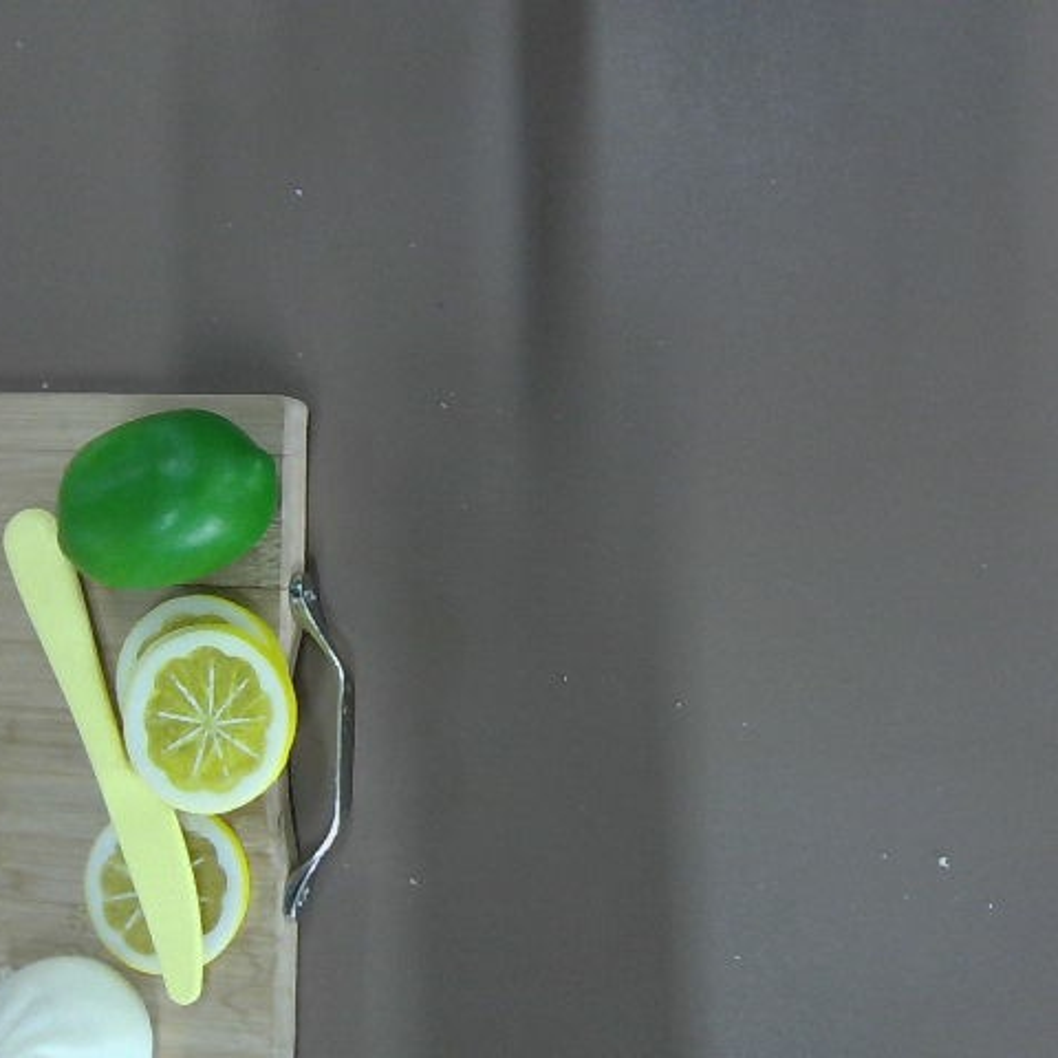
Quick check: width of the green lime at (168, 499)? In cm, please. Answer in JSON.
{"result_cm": 6.5}
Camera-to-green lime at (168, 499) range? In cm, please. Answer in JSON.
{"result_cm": 29.8}
